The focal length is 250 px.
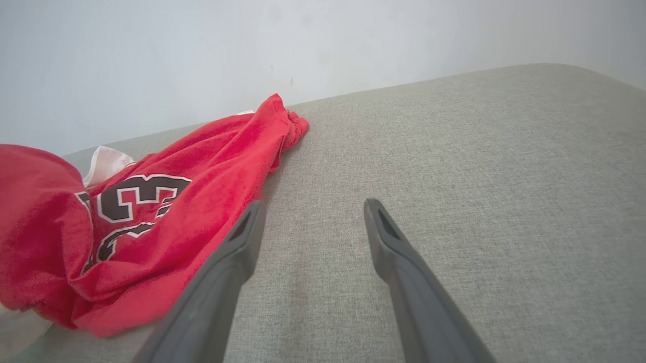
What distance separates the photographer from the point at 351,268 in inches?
5.98

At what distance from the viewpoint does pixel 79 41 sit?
0.51 metres

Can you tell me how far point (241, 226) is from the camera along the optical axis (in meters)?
0.09

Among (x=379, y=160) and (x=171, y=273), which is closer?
(x=171, y=273)

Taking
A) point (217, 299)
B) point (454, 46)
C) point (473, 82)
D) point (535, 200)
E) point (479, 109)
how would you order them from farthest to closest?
1. point (454, 46)
2. point (473, 82)
3. point (479, 109)
4. point (535, 200)
5. point (217, 299)

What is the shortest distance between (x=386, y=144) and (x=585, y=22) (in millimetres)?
562

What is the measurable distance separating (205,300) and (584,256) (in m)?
0.18

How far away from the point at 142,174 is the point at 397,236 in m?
0.25

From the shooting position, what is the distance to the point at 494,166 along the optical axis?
189 millimetres

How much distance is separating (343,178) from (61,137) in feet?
2.94

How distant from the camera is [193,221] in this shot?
174mm

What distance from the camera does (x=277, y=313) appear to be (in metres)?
0.14

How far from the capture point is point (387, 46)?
19.24 inches

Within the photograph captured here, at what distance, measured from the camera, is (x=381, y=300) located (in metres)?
0.14

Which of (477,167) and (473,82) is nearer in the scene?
(477,167)

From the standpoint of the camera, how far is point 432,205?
0.17m

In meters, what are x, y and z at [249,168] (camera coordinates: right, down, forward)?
(-0.060, -0.026, 0.196)

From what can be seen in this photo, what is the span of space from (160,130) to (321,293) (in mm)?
687

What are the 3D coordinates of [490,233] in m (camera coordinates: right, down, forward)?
(0.102, 0.020, 0.150)

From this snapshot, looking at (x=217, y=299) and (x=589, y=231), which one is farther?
(x=589, y=231)

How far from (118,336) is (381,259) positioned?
0.584 feet

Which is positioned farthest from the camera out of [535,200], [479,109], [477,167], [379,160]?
[479,109]

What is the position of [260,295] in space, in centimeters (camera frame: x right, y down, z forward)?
(-4.0, 5.8, 15.1)
